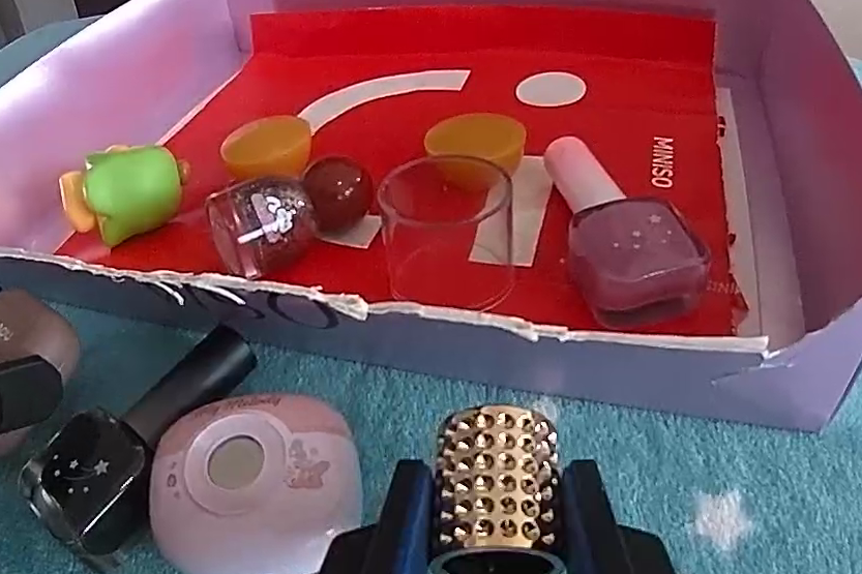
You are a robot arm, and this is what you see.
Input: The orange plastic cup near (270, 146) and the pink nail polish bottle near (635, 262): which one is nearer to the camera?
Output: The pink nail polish bottle.
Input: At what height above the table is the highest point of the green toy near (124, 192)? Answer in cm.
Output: 4.0 cm.
